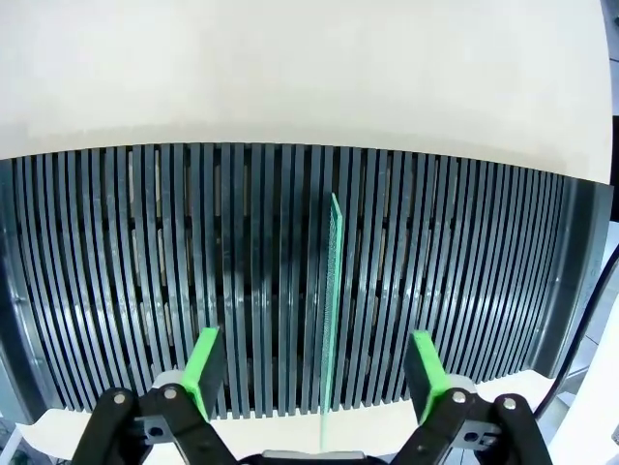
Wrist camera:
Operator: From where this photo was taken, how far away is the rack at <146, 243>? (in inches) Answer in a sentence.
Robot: The rack at <146, 243> has a depth from the camera of 7.0 inches.
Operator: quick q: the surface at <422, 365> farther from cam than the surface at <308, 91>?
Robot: no
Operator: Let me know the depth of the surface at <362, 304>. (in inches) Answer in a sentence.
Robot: The depth at the surface at <362, 304> is 8.2 inches.
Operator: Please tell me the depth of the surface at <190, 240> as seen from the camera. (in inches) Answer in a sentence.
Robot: The camera sees the surface at <190, 240> at a depth of 7.2 inches.
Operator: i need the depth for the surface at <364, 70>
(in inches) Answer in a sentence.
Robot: The depth of the surface at <364, 70> is 7.6 inches.
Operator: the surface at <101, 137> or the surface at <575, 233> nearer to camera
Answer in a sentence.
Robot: Measured from the camera, the closer of the surface at <101, 137> and the surface at <575, 233> is the surface at <101, 137>.
